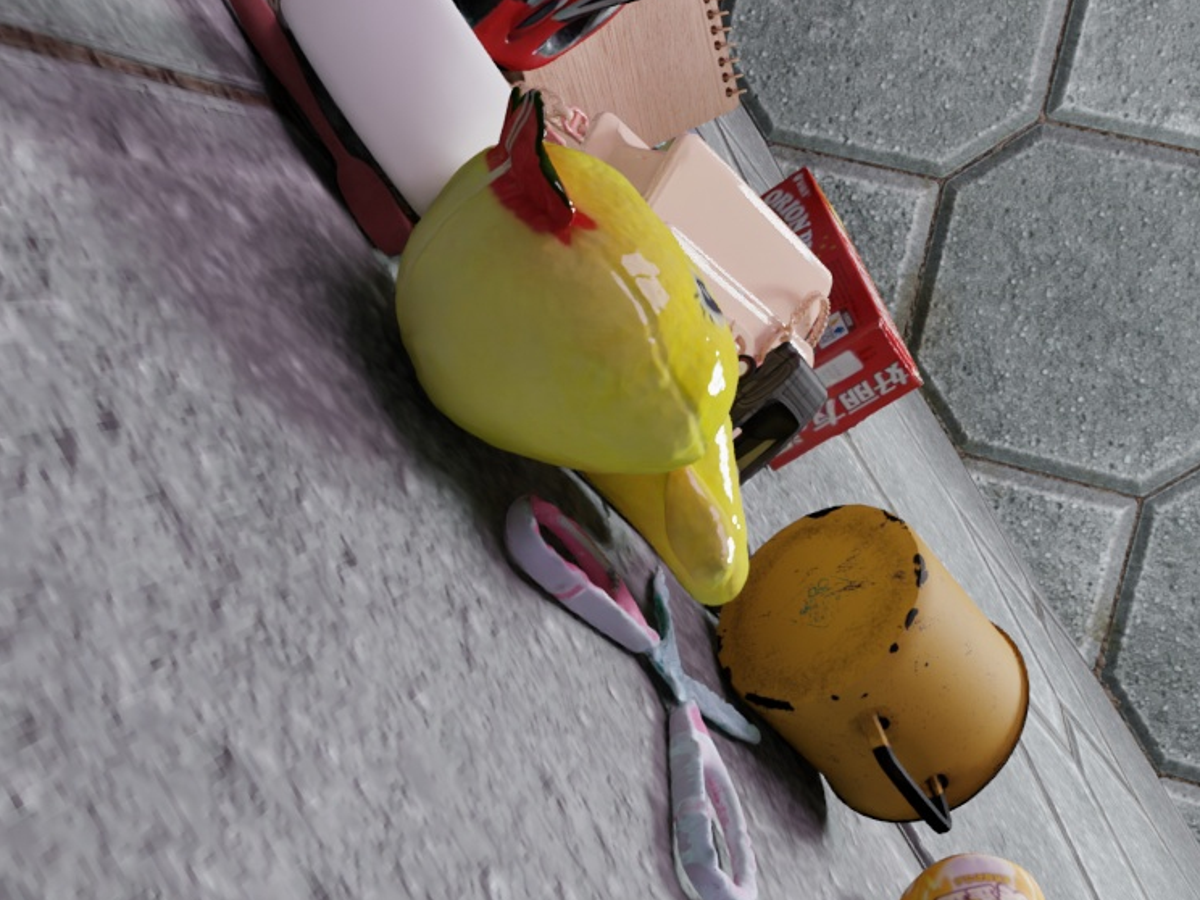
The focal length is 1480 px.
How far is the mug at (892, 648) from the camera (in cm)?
60.0
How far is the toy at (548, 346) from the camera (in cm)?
49.4
